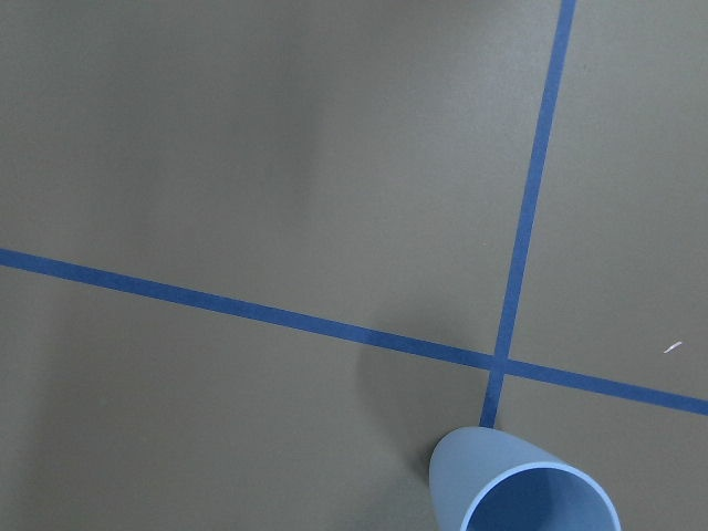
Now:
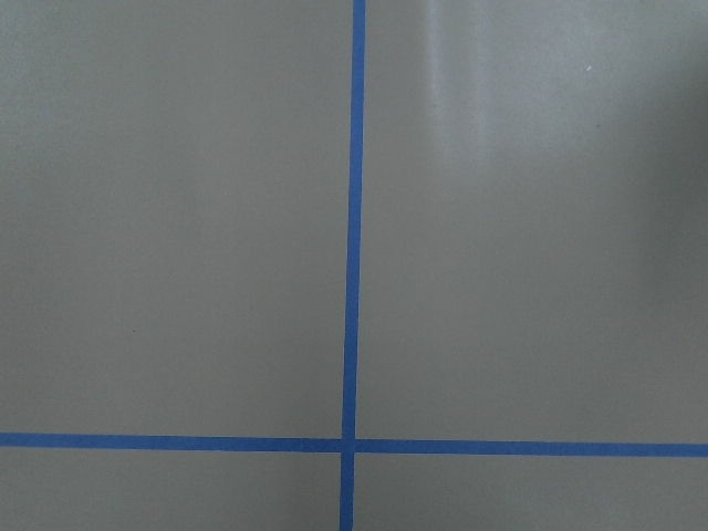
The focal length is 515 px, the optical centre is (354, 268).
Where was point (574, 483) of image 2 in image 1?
[144, 331]
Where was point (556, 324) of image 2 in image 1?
[170, 139]
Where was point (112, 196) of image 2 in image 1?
out of view
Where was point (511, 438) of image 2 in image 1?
[77, 261]
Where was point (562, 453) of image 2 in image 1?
[138, 292]
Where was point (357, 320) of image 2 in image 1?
out of view
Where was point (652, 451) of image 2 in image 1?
[251, 314]
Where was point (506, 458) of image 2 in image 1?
[64, 283]
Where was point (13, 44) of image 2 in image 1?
out of view
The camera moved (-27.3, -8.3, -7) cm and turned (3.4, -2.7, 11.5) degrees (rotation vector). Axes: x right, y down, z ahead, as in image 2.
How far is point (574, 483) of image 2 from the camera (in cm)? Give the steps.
Match in image 1: (144, 331)
Lens distortion: small
With the camera's turn undone = (144, 331) rotated by (-3.4, 2.7, -11.5) degrees = (189, 399)
Disparity in x = 189 - 574 = -385 px
Pixels from centre = 189 - 354 = -165 px
Depth = (focal length * move right - pixels from centre * move ahead) / disparity = (515 * (-27.3) - (-165) * (-7)) / (-385) = (-14059.5 - 1155) / (-385) = -15214.5 / (-385) = 39.5 cm
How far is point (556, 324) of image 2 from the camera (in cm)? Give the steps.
Match in image 1: (170, 139)
Lens distortion: small
With the camera's turn undone = (170, 139) rotated by (-3.4, 2.7, -11.5) degrees = (180, 208)
Disparity in x = 180 - 556 = -376 px
Pixels from centre = 180 - 354 = -174 px
Depth = (focal length * move right - pixels from centre * move ahead) / disparity = (515 * (-27.3) - (-174) * (-7)) / (-376) = (-14059.5 - 1218) / (-376) = -15277.5 / (-376) = 40.6 cm
